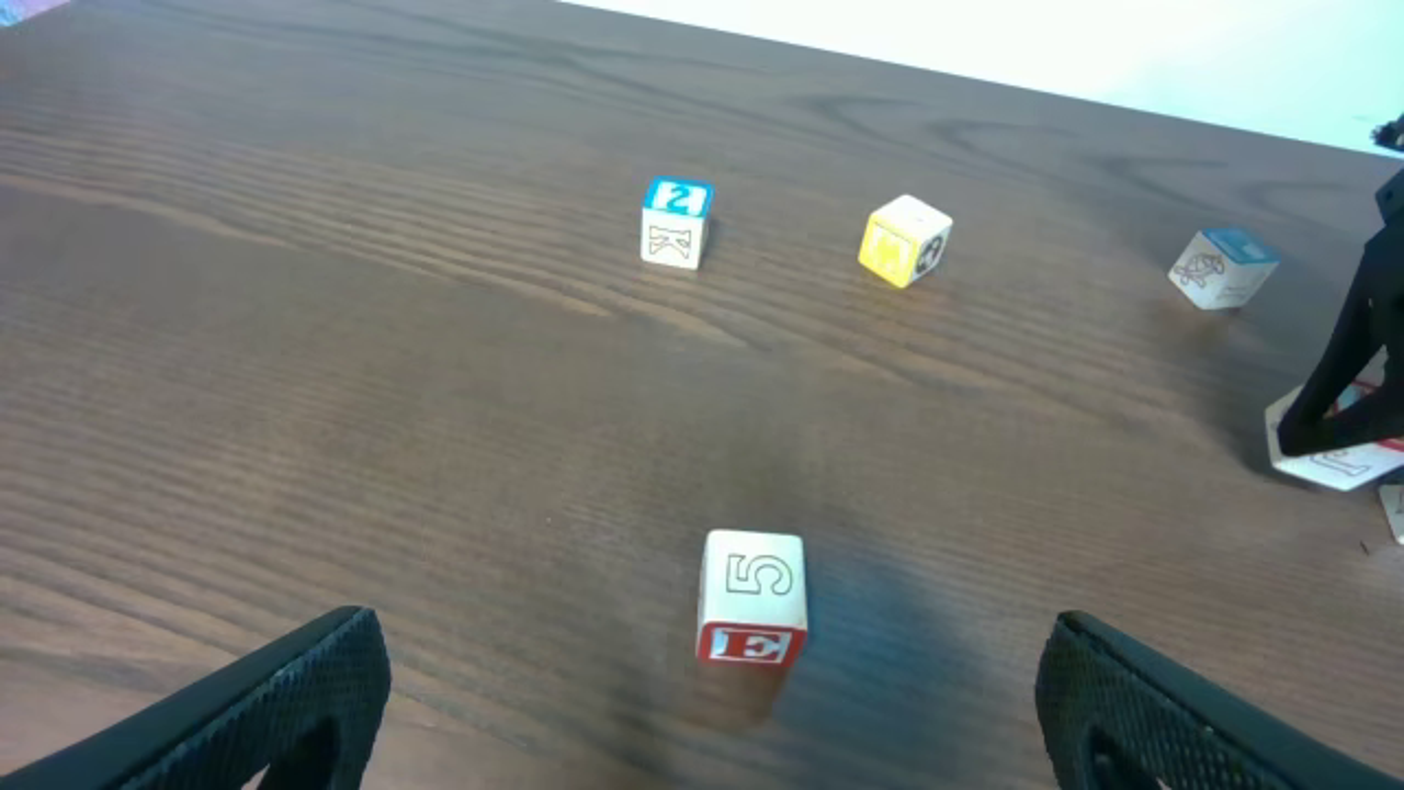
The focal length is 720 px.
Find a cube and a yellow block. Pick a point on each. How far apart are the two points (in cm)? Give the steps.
Cube: at (1220, 271), depth ≈ 35.5 cm
Yellow block: at (889, 251), depth ≈ 35.0 cm
Difference across the image ≈ 16.9 cm
Depth difference = 35.5 - 35.0 = 0.5 cm
Distance = √(difference across the image² + depth difference²) = √(16.9² + 0.5²) = 16.9 cm
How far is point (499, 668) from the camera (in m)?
0.214
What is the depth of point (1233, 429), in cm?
31.3
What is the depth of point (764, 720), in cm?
21.1
